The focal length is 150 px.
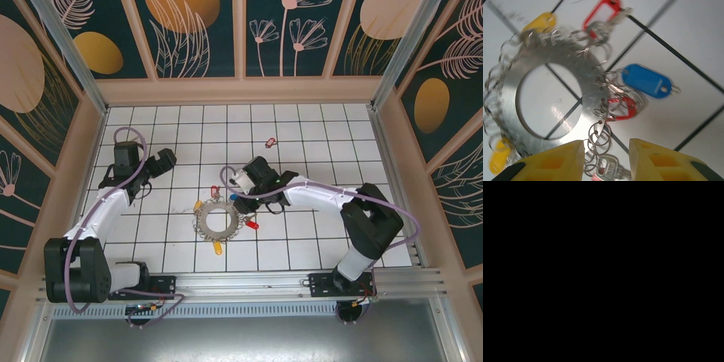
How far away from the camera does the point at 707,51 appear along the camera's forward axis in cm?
13.3

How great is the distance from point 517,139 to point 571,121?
0.245 ft

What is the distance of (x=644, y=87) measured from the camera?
142 mm

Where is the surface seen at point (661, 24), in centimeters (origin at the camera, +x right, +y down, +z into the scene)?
(5.6, -6.6, 14.4)

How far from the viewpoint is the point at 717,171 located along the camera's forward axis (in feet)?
0.416

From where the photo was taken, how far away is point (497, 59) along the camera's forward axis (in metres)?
0.193

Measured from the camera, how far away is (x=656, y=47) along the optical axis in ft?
0.473

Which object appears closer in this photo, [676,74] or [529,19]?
[676,74]

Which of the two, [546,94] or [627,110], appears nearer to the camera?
[627,110]

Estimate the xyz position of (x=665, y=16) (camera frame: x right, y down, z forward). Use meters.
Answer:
(0.060, -0.074, 0.143)

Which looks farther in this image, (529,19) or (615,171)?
(529,19)

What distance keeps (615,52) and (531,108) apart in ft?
0.382

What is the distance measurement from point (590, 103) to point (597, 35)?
7.4 centimetres

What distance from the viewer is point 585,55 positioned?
0.162 m

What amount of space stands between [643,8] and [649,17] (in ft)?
0.037

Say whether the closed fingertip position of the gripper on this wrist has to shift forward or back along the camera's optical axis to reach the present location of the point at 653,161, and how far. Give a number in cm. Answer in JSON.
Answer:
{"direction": "back", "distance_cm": 2.3}

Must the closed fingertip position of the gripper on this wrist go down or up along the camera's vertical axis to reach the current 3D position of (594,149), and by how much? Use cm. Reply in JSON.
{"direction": "down", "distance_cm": 2.6}

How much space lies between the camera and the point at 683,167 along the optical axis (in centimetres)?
5.9

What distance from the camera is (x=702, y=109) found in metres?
0.132

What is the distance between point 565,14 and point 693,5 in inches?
5.25

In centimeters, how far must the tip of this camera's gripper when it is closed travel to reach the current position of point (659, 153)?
3.4

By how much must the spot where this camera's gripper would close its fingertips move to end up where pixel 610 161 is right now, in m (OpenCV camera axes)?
(0.005, 0.036, 0.057)

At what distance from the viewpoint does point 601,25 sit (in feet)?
0.523

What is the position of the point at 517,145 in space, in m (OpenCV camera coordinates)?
(-0.104, 0.065, 0.178)
